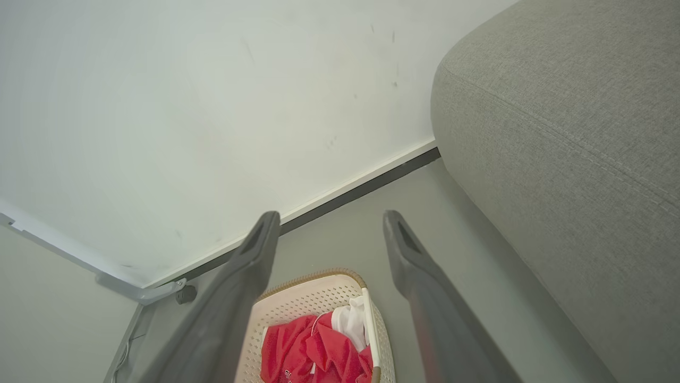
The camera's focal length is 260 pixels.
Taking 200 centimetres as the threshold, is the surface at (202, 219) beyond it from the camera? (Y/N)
N
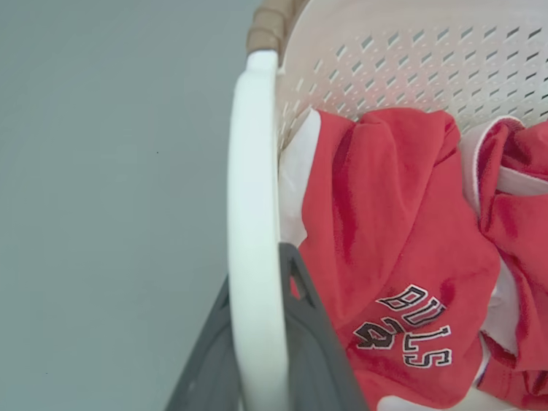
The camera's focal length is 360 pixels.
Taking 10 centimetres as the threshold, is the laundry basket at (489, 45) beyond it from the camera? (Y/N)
Y
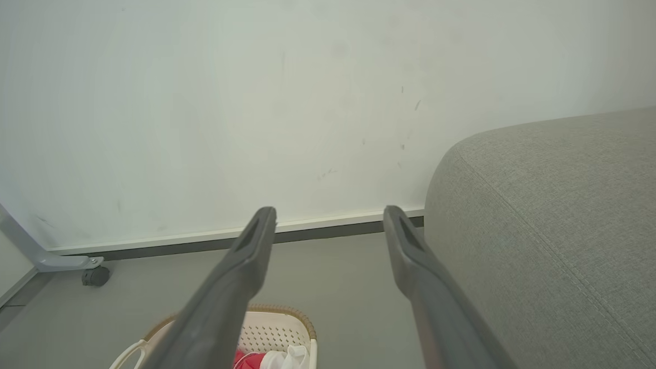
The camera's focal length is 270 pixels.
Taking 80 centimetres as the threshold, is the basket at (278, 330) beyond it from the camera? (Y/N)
N
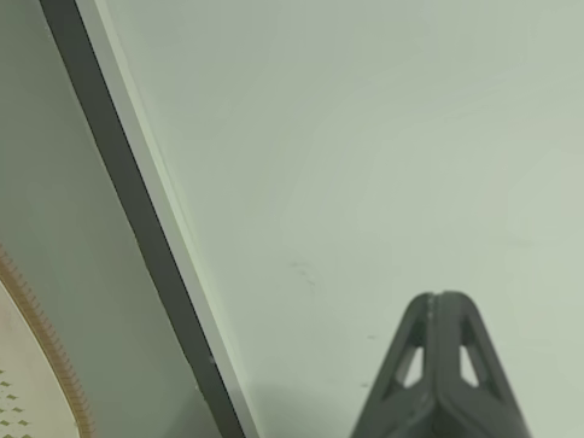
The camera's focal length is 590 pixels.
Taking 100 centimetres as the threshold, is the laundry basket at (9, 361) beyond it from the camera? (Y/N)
N
